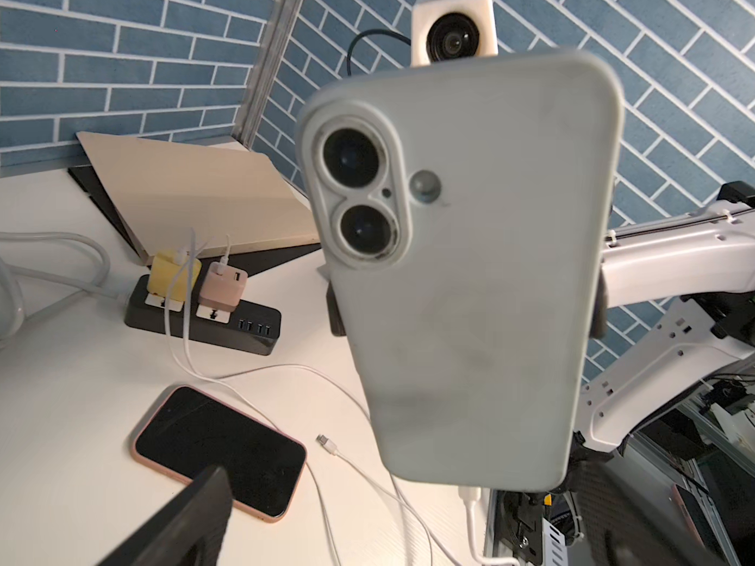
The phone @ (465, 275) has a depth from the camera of 10.3 centimeters.
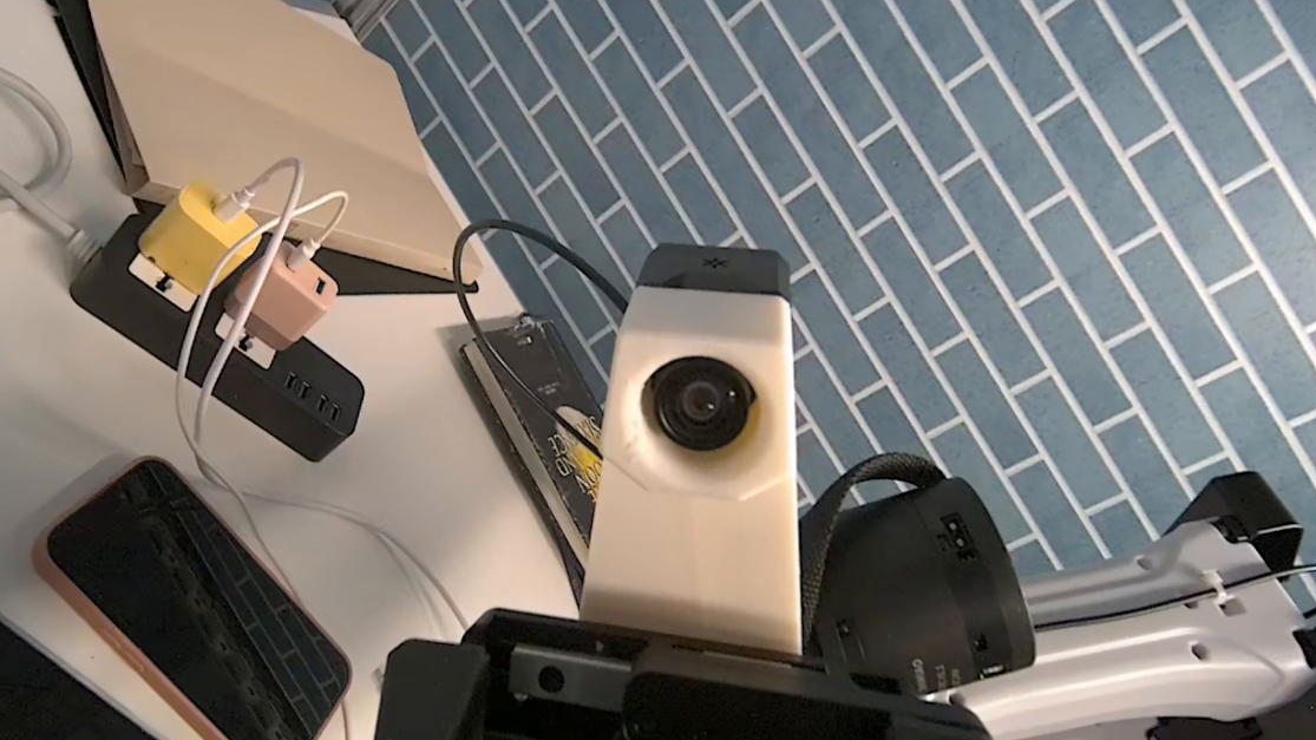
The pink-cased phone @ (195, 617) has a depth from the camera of 35.9 centimeters.
